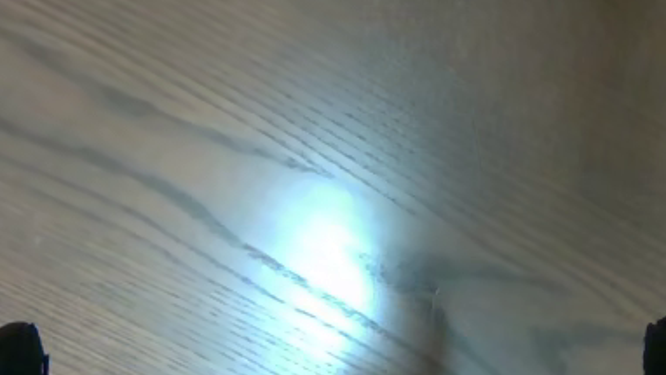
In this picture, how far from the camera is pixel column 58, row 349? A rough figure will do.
389 mm or so.
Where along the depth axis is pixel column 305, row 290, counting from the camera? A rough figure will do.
It's about 351 mm away.
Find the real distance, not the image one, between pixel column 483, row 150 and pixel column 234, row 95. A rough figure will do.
It's about 144 mm.
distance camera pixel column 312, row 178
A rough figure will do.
Somewhere near 330 mm.
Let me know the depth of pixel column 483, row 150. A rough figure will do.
The camera is 311 mm from pixel column 483, row 150.
